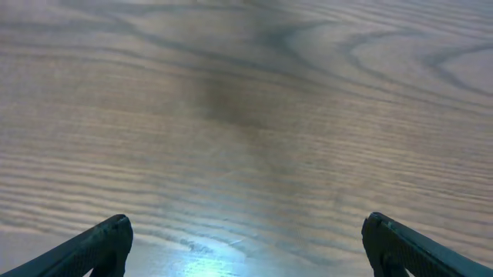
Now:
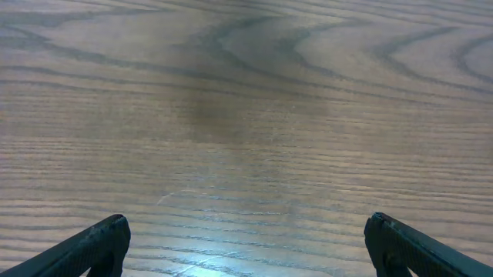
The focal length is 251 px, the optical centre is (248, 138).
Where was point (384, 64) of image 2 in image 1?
[433, 72]
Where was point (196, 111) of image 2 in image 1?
[260, 101]
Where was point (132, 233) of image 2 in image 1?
[196, 203]
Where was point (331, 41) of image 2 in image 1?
[385, 47]
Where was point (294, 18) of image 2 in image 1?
[353, 23]
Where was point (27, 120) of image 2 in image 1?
[111, 95]
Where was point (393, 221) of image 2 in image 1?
on the gripper
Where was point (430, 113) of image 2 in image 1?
[473, 121]
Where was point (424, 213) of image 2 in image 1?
[461, 213]
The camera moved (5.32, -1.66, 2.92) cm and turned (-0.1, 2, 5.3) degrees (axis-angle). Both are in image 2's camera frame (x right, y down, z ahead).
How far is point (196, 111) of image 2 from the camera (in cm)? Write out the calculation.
Match in image 1: (260, 101)
Lens distortion: small
Without the rotation = (260, 101) rotated by (0.1, -2, -5.3) degrees = (248, 100)
Shift in x = 248 − 196 = 52 px
Pixels from centre = 248 − 248 = 0 px
Depth = (focal length × move right − pixels from centre × move ahead) ÷ shift = (251 × 5.32 − 0 × 2.92) ÷ 52 = (1335.32 − 0) ÷ 52 = 1335.32 ÷ 52 = 25.7 cm
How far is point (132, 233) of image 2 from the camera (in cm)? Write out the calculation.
Match in image 1: (196, 203)
Lens distortion: small
Without the rotation = (196, 203) rotated by (0.1, -2, -5.3) degrees = (193, 208)
Shift in x = 193 − 132 = 61 px
Pixels from centre = 193 − 248 = -55 px
Depth = (focal length × move right − pixels from centre × move ahead) ÷ shift = (251 × 5.32 − (-55) × 2.92) ÷ 61 = (1335.32 − (-160.6)) ÷ 61 = 1495.92 ÷ 61 = 24.5 cm
